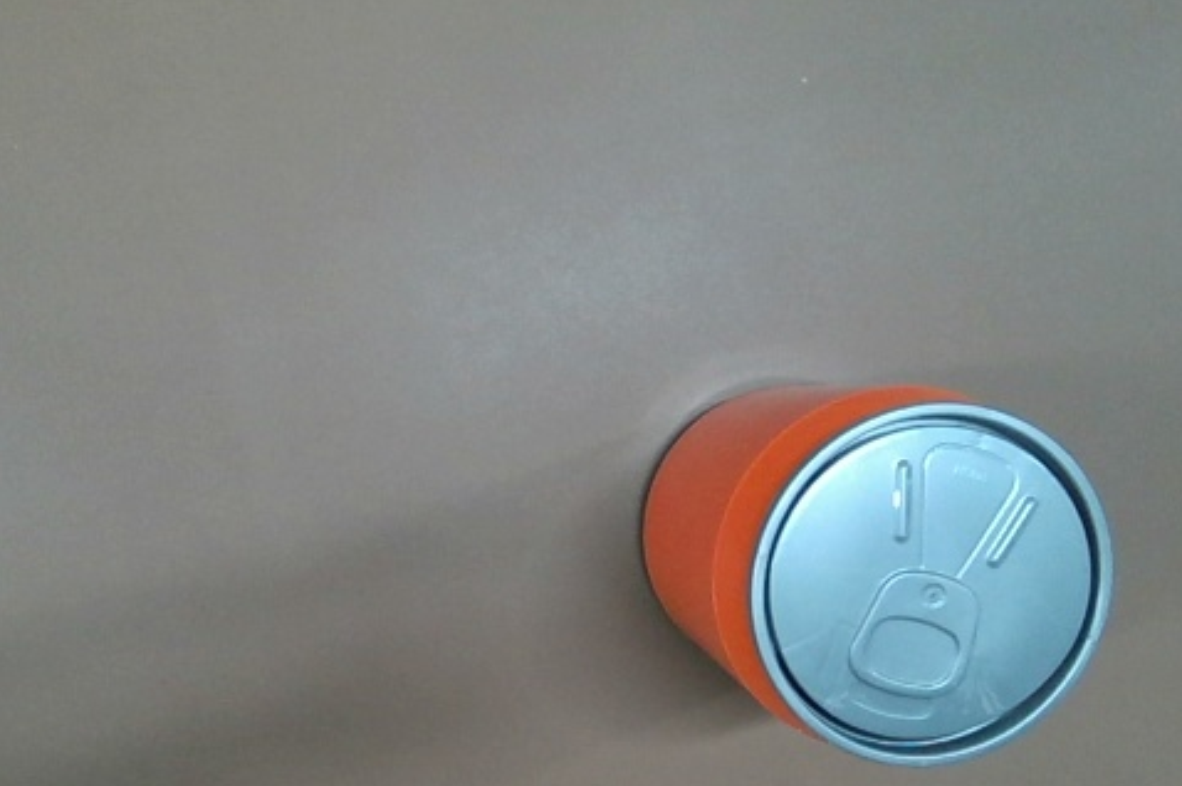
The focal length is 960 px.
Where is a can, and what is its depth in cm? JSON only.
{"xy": [886, 554], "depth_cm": 42.6}
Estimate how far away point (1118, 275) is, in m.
0.604
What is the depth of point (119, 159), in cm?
58.3
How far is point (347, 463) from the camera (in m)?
0.614
